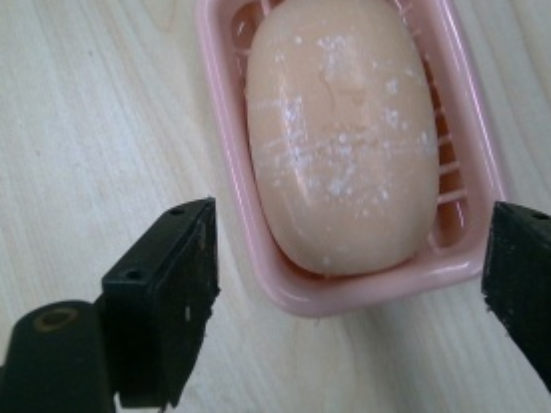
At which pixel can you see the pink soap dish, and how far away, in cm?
(460, 106), 13.9 cm
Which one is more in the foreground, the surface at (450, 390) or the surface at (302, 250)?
surface at (302, 250)
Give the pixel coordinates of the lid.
No lid visible.
